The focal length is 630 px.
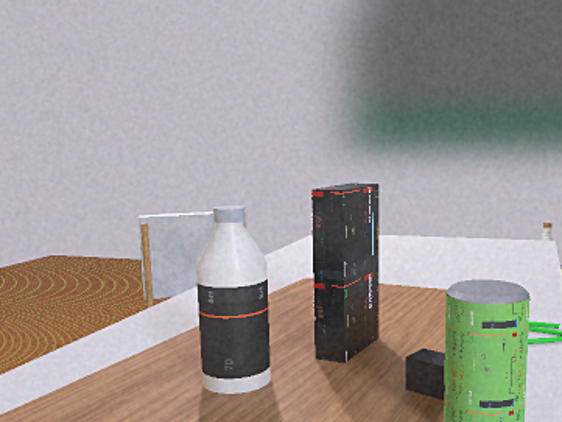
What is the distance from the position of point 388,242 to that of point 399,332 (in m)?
0.679

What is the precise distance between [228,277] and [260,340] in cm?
7.2

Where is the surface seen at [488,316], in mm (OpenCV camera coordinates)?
(156, 80, 455)

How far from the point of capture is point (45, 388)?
646mm

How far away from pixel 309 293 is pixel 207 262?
0.404 metres

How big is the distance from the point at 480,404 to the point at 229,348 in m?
0.244

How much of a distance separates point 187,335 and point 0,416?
249 millimetres

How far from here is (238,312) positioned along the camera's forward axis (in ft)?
1.956

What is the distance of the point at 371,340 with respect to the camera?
72.6 cm

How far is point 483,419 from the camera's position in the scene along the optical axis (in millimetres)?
465

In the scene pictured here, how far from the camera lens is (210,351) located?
1.993ft

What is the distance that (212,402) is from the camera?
0.587 meters

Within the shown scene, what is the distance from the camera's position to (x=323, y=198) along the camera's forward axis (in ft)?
2.164

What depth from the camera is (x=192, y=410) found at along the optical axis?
0.573 metres

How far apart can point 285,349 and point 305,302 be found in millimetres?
206

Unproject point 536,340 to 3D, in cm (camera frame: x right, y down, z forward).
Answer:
(29.8, 15.1, 69.8)

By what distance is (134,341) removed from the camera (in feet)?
2.562

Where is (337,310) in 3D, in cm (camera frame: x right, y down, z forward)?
(6.0, 10.7, 66.6)
